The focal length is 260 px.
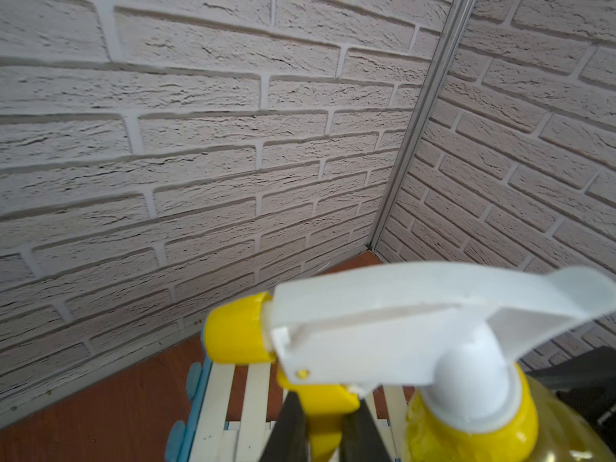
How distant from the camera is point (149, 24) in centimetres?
27.9

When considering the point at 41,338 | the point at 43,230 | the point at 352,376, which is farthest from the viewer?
the point at 41,338

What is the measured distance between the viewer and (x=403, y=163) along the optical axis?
0.68 meters

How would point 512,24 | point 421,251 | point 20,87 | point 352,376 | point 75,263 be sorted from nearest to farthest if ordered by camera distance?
point 352,376 → point 20,87 → point 75,263 → point 512,24 → point 421,251

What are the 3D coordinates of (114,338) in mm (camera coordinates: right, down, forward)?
(-337, 177, 476)

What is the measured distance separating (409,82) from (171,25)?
1.497 ft

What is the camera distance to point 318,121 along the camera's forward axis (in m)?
0.46

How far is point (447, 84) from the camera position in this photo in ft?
1.90

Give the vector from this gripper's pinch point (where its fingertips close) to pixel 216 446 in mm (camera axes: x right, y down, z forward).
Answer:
(-72, 92, 93)

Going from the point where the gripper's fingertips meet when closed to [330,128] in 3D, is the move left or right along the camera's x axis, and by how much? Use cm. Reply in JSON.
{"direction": "right", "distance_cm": 3.8}

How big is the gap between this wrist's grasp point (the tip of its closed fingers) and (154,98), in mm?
347

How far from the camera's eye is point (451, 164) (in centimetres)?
60.8

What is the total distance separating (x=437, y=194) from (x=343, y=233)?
10.55 inches

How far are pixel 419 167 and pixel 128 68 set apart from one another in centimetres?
62.4

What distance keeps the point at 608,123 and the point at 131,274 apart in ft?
2.62

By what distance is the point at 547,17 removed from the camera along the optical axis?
16.59 inches

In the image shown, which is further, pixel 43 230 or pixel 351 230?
pixel 351 230

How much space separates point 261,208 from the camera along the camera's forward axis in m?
0.51

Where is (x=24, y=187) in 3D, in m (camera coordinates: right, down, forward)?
(-0.298, -0.043, 0.298)

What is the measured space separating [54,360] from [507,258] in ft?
2.84

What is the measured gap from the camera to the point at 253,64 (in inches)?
13.87

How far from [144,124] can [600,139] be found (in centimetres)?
68.4

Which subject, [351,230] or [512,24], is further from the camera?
[351,230]

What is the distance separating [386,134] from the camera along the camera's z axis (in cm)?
60.0

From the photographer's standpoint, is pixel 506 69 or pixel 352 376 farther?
pixel 506 69

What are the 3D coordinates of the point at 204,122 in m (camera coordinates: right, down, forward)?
(-0.136, -0.135, 0.360)

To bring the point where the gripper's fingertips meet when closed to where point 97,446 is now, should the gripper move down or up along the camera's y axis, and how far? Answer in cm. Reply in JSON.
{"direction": "down", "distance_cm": 24.6}
